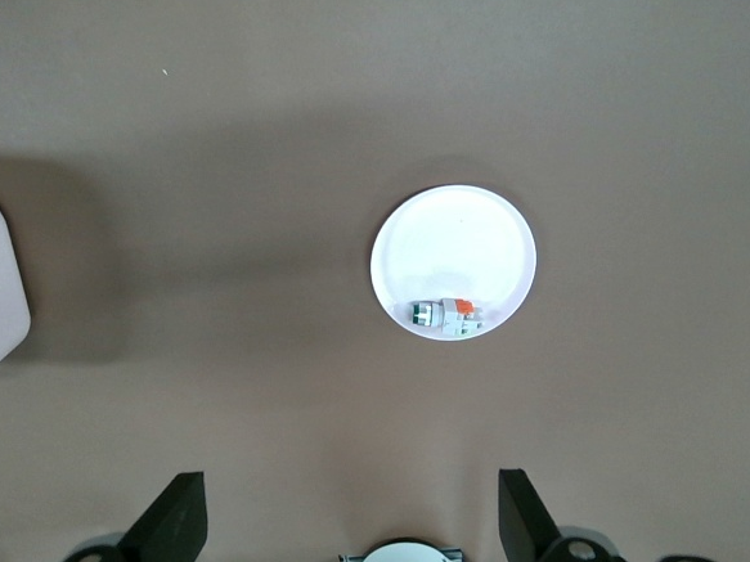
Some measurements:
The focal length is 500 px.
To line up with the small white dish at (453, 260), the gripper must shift right.
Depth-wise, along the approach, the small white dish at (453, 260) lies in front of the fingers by 413 millimetres.
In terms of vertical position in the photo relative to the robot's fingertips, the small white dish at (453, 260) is further up.
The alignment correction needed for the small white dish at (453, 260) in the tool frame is 93 millimetres right and 54 millimetres up.
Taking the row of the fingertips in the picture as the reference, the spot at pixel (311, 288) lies above it.
